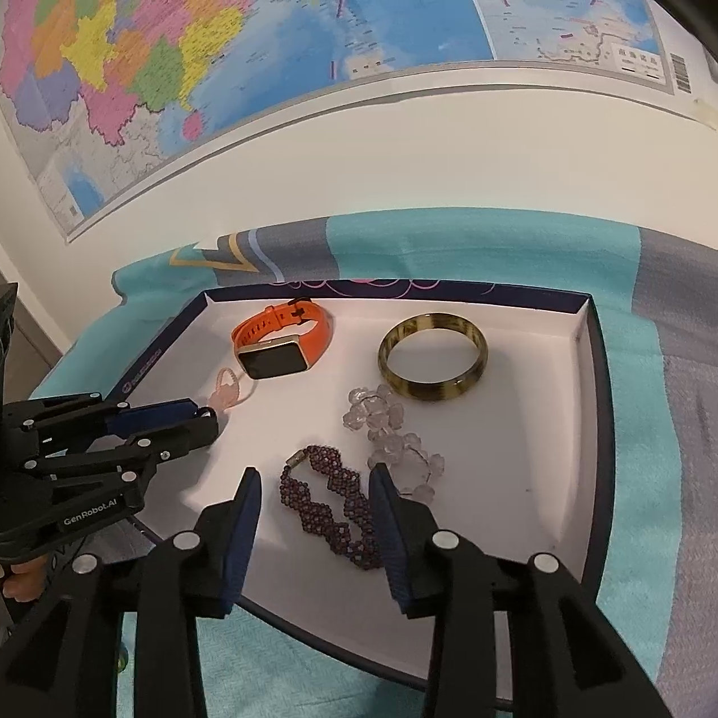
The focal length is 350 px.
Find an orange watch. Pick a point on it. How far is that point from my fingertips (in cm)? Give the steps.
Where the fingertips would meet: at (315, 486), depth ≈ 12.9 cm
Orange watch: at (286, 355), depth ≈ 20.7 cm
Ahead = object depth - fingertip depth = 20.7 - 12.9 = 7.8 cm
Right of the fingertips ≈ -1.6 cm
Down from the fingertips ≈ -5.8 cm
Straight-line distance = sqrt(ahead^2 + right^2 + down^2) = sqrt(7.8^2 + (-1.6)^2 + (-5.8)^2) = 9.9 cm
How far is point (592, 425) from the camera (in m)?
0.113
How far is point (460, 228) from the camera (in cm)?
21.6
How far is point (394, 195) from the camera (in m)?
0.240
